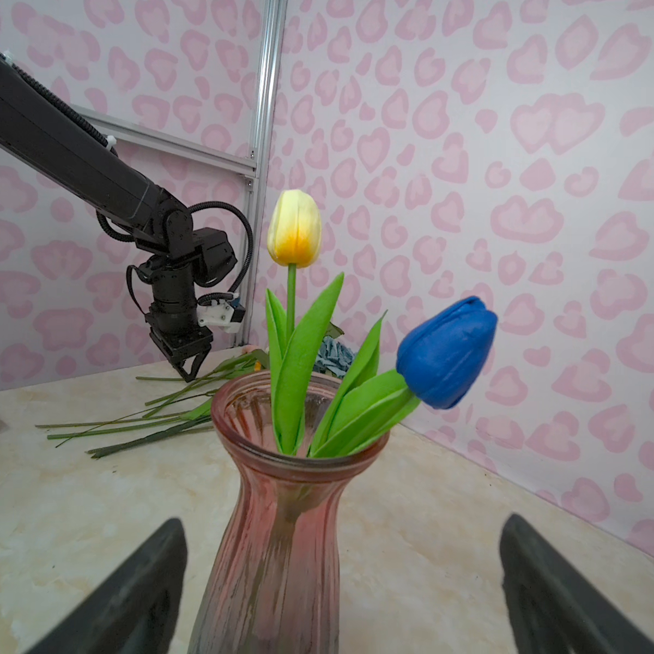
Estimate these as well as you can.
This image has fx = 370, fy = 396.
Reading the image from right to left, which do you come to first, the yellow tulip at (294, 228) or the blue tulip at (446, 353)?
A) the blue tulip B) the yellow tulip
A)
A helper must lay a rope straight from the camera to one object. Which requires the shortest rope, the yellow tulip at (294, 228) or the blue tulip at (446, 353)?
A) the blue tulip B) the yellow tulip
A)
Plotting raw top-origin pixel (x, y) centers on a standard y-up chart, which point sits nearer the chart's bottom, the yellow tulip at (294, 228) or the blue tulip at (446, 353)?
A) the blue tulip B) the yellow tulip
B)
Knock the blue tulip at (446, 353) into the yellow tulip at (294, 228): which way does the yellow tulip at (294, 228) go on camera, right or left?
A) left B) right
A)
Pulled directly away from the camera, would the blue tulip at (446, 353) lead the way ahead of the yellow tulip at (294, 228)?
A) yes B) no
B)
If you crop this photo from the top edge downward, is the blue tulip at (446, 353) the last of the two to be cut away, compared with the yellow tulip at (294, 228)?
A) yes B) no
A)
